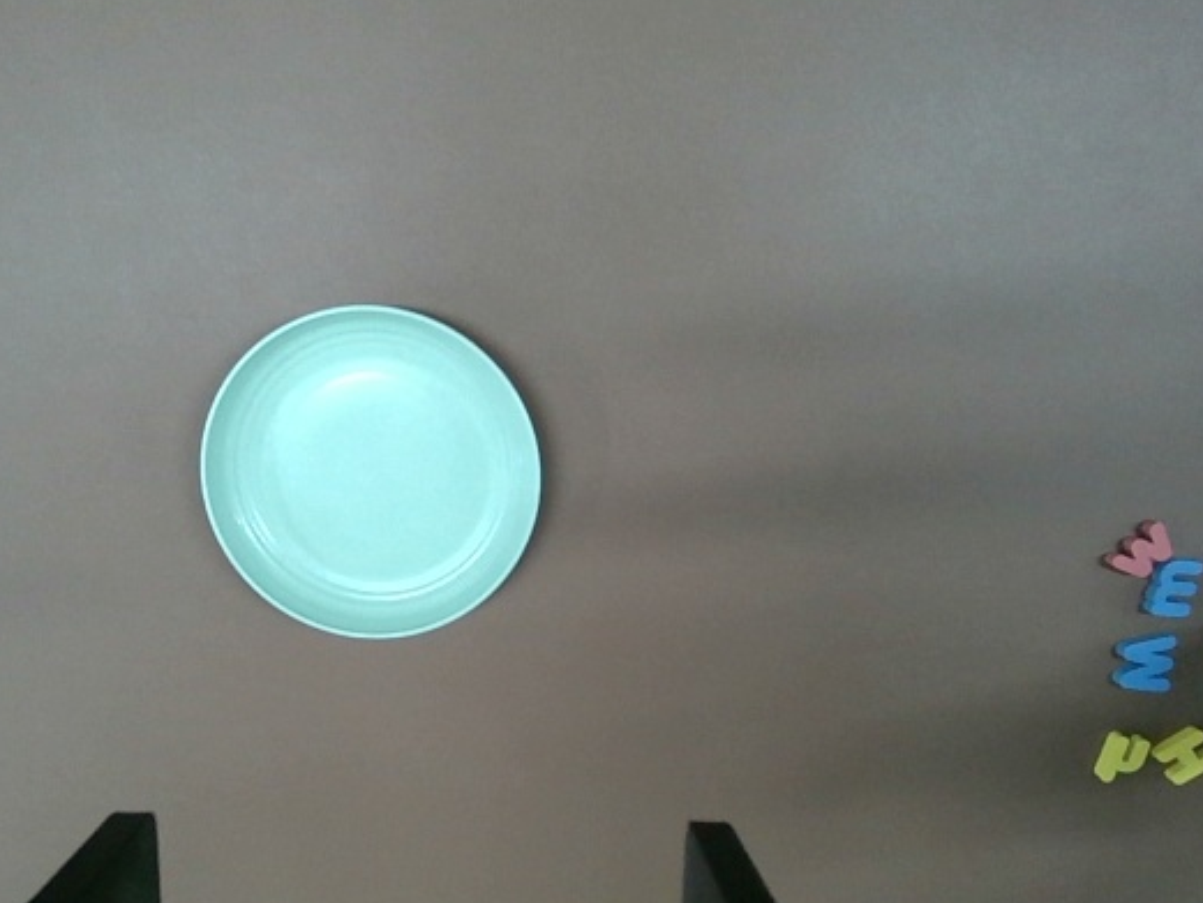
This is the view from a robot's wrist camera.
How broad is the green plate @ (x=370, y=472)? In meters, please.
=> 0.201
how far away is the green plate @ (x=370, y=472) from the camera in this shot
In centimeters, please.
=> 54.4
